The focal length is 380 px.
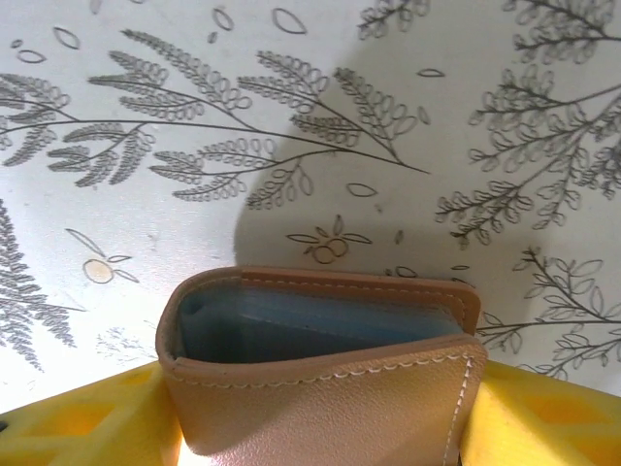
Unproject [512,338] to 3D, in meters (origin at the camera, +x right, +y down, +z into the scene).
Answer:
(0.051, 0.027, 0.097)

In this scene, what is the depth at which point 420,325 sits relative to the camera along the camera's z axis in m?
0.081

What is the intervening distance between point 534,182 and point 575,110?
0.015 metres

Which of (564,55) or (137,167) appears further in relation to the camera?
(137,167)

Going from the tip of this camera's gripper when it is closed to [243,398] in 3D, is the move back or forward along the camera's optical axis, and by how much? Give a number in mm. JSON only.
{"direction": "back", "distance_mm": 24}

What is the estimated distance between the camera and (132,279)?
0.341 feet

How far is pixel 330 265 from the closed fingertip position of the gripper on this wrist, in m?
0.028

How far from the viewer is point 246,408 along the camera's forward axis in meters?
0.070

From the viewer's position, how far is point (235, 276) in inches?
3.58

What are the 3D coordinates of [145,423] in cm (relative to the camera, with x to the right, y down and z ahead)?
(-3.2, 3.7, 7.2)

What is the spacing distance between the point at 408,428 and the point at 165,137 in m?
0.082

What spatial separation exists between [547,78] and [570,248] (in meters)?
0.038

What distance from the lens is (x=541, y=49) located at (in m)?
0.070

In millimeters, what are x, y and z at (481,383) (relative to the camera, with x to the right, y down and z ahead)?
(34, 31, 77)

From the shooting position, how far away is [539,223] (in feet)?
0.274

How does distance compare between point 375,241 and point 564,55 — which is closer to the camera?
point 564,55

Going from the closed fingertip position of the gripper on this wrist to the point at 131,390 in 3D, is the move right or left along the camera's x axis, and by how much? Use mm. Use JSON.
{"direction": "left", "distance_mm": 37}

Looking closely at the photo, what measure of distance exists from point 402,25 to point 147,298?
0.304ft

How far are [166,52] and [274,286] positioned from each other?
0.056 meters

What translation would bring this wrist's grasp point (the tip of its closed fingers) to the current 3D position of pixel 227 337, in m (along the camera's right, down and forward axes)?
(-0.021, -0.012, -0.006)

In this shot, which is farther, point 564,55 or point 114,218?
point 114,218

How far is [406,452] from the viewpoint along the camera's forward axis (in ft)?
0.264

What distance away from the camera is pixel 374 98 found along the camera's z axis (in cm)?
7.7

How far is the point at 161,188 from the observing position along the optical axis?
91mm
